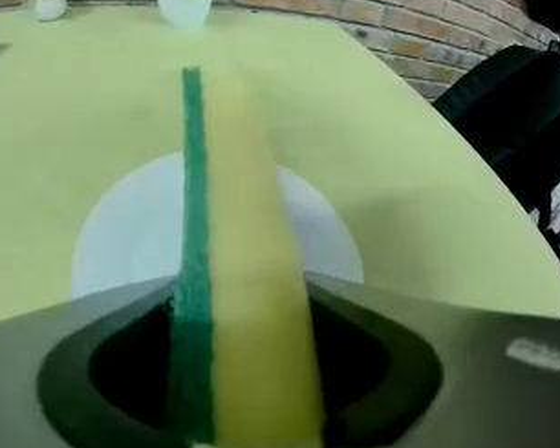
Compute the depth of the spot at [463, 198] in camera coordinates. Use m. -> Approx. 0.245 m
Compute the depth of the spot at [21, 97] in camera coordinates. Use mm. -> Approx. 177 mm
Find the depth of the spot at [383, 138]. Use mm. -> Approx. 269 mm
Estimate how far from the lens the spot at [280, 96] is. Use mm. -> Approx. 272 mm
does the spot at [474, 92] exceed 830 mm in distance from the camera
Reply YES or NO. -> NO
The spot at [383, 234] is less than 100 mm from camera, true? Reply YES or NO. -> NO
